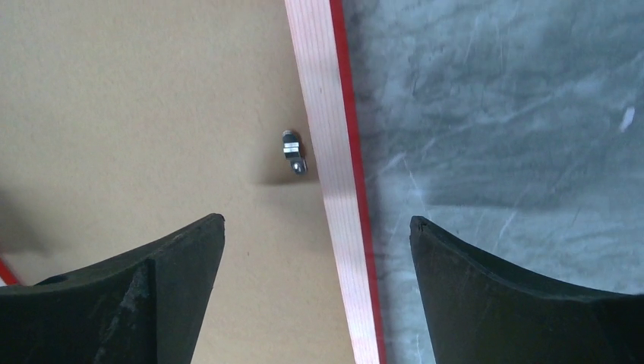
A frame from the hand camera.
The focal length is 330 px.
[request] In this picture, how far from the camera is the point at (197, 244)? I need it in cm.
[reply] 11.9
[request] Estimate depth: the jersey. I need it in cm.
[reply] not in frame
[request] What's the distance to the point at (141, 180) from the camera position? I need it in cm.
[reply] 19.0
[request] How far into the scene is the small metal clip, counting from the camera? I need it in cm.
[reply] 15.5
